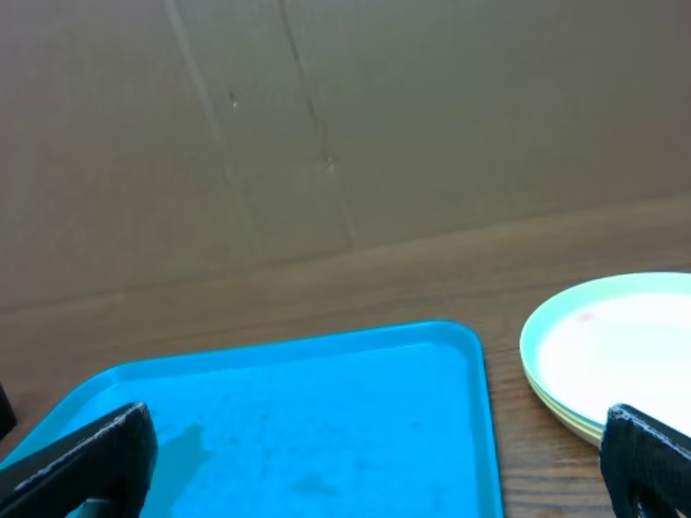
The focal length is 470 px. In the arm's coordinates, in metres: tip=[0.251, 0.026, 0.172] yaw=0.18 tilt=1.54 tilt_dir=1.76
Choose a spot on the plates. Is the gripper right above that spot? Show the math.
Plates: at (681, 353)
Where the gripper would land: below the image
Offset right in the image ≈ 0.174 m
Offset up in the image ≈ 0.195 m
Image right, in the arm's axes = (cos(yaw), sin(yaw)) = (cos(0.18), sin(0.18)) = (0.984, 0.179)
Image up, in the arm's axes = (-sin(yaw), cos(yaw)) = (-0.179, 0.984)
Move = offset right * image right + offset up * image up = 0.174 * (0.984, 0.179) + 0.195 * (-0.179, 0.984) = (0.136, 0.223) m
New position = tip + move = (0.251, 0.026) + (0.136, 0.223) = (0.387, 0.249) m
Length of the move = sqrt(0.136^2 + 0.223^2) = 0.261 m
Lined up (within 0.02 m)? 0.261 >= 0.02, so no
